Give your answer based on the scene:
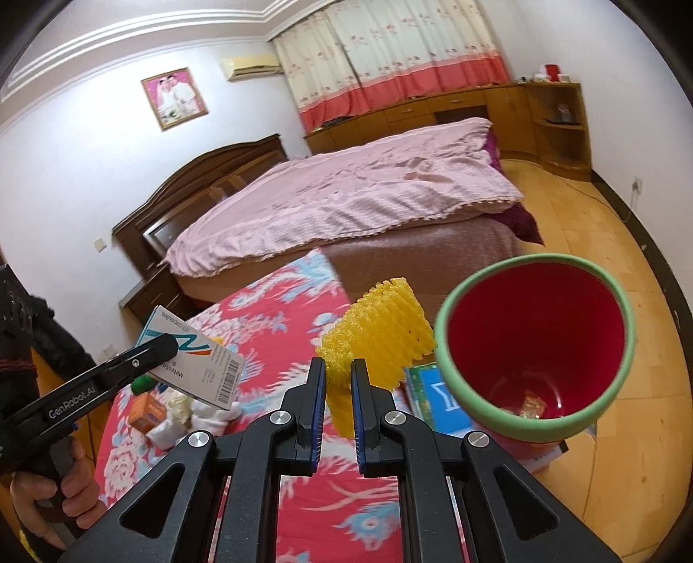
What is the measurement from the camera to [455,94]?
1.941 meters

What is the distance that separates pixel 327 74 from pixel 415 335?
11.859 ft

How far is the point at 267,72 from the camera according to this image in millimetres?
2353

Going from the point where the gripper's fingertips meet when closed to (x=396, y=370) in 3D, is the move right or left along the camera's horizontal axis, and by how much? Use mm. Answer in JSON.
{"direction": "right", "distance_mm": 29}

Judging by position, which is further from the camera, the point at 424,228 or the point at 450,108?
the point at 450,108

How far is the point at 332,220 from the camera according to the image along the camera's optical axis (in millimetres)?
826

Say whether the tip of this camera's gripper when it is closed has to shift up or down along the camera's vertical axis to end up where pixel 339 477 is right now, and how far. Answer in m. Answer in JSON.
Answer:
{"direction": "down", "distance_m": 0.108}

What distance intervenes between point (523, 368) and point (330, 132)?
10.875ft

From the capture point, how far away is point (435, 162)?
0.730 metres

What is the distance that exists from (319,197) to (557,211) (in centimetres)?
141.2

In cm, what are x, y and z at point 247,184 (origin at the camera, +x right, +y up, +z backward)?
(-88.1, 106.5, -228.4)

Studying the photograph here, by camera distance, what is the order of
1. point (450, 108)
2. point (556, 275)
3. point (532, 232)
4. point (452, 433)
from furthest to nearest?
point (450, 108), point (532, 232), point (452, 433), point (556, 275)

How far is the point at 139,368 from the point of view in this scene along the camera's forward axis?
0.428ft

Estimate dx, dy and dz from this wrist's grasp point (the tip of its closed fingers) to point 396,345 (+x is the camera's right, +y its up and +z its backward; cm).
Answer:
(2.9, 1.0, -1.1)

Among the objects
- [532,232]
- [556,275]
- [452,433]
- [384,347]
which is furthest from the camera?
[532,232]

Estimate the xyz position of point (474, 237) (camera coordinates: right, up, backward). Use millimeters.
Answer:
(321, 141, -576)

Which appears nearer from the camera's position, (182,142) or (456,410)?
(456,410)

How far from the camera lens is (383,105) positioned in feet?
8.303

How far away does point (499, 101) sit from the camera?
5.495 feet

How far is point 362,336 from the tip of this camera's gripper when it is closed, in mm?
20

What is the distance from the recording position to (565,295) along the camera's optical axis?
273 millimetres

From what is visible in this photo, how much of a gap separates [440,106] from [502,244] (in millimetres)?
2475

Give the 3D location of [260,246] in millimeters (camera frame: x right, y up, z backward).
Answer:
(-316, 199, -1013)

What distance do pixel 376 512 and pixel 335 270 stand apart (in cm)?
72.8

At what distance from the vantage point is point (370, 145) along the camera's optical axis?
190.4 centimetres

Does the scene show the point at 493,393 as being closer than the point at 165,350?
No

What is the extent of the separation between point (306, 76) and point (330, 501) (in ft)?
12.632
